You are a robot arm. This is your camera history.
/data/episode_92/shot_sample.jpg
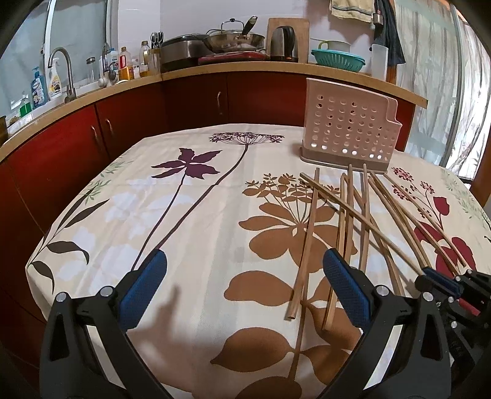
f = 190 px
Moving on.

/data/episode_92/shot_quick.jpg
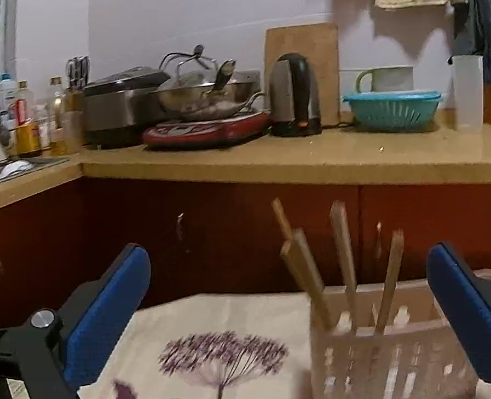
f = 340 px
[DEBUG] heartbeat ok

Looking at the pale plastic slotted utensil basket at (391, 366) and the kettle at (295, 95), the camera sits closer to the pale plastic slotted utensil basket.
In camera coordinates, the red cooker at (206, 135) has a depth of 817 mm.
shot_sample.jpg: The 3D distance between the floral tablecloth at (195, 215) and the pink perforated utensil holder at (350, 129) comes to 273 mm.
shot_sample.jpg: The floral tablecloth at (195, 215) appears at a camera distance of 222 mm.
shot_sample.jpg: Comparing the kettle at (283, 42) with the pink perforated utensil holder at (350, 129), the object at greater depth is the kettle.
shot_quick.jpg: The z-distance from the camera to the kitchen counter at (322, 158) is 634 mm.
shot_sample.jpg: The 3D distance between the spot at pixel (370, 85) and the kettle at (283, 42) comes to 502 mm.
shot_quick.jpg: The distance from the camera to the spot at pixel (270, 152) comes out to 750 mm.
